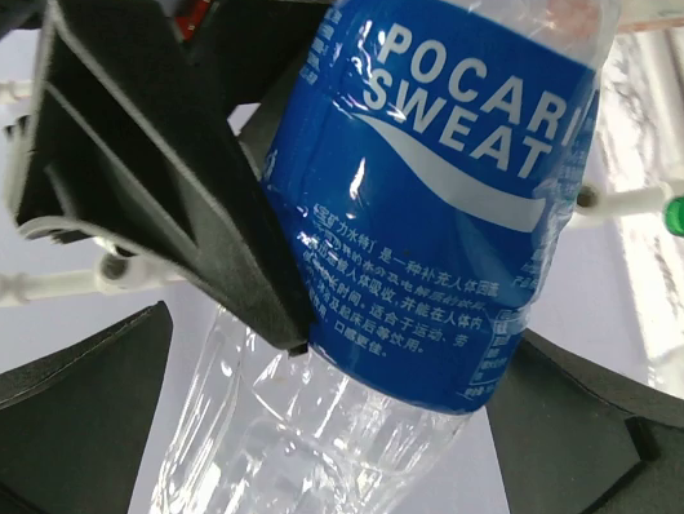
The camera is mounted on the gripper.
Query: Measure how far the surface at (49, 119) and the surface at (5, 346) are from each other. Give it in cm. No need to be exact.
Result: 87 cm
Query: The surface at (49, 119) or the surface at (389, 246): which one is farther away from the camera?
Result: the surface at (49, 119)
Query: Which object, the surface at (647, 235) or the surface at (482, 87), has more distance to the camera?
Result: the surface at (647, 235)
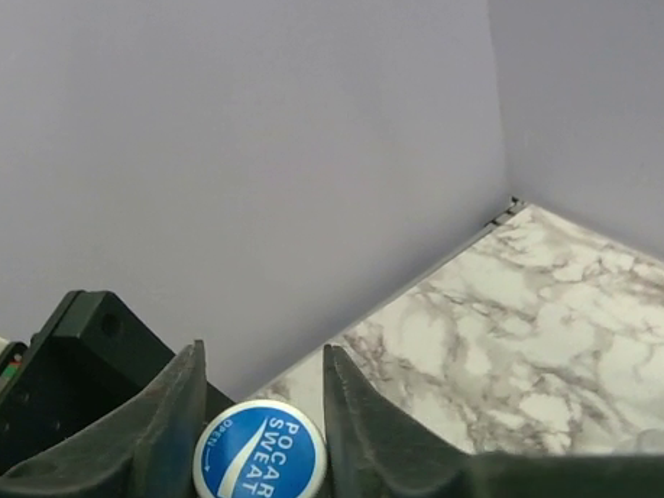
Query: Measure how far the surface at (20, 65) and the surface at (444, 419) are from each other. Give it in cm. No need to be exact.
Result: 57 cm
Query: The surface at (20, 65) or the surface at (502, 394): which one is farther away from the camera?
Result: the surface at (502, 394)
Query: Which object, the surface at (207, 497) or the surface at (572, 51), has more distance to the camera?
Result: the surface at (572, 51)
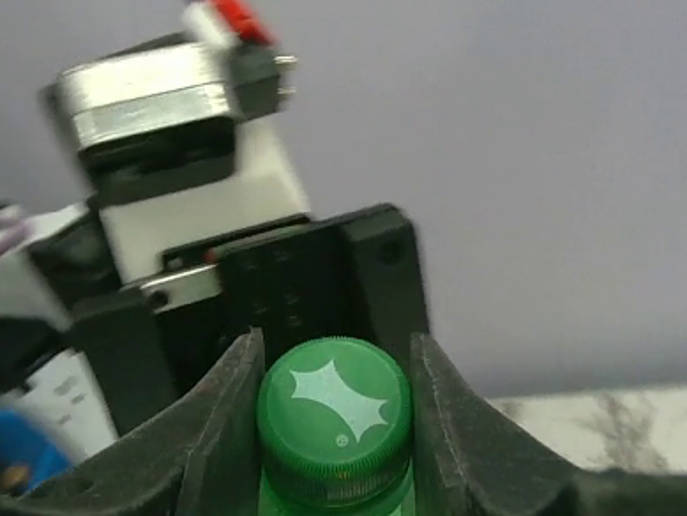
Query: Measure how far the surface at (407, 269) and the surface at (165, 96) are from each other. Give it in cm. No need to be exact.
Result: 8 cm
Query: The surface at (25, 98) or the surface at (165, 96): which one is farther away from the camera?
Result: the surface at (25, 98)
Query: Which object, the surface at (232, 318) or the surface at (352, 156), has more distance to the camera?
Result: the surface at (352, 156)
